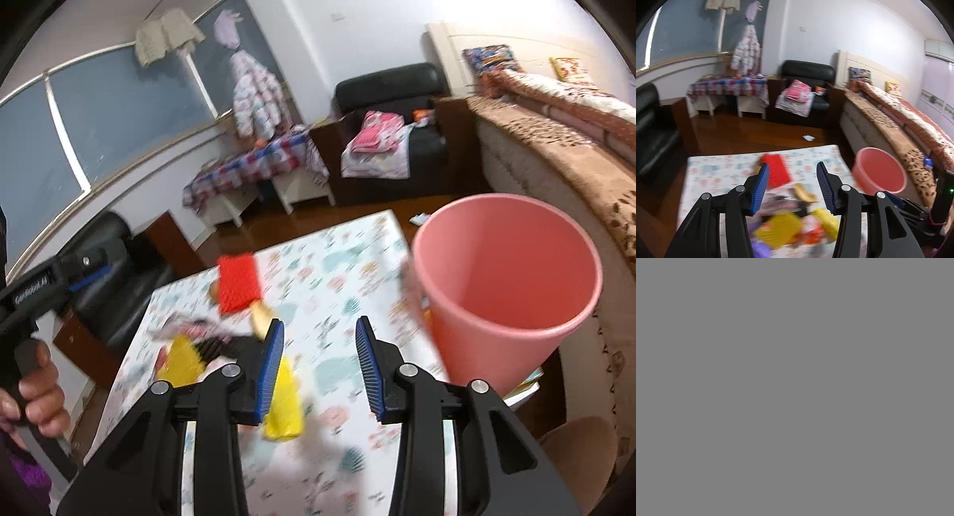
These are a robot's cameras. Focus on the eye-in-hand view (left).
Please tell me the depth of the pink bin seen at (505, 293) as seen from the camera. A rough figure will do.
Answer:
about 0.31 m
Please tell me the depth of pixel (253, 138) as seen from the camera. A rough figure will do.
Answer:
about 1.66 m
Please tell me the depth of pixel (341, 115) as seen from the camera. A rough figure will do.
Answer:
about 1.48 m
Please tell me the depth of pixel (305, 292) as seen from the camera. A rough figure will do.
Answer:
about 0.32 m
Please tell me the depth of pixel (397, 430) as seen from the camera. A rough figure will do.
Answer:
about 0.15 m
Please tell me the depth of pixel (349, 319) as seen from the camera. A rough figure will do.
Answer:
about 0.26 m
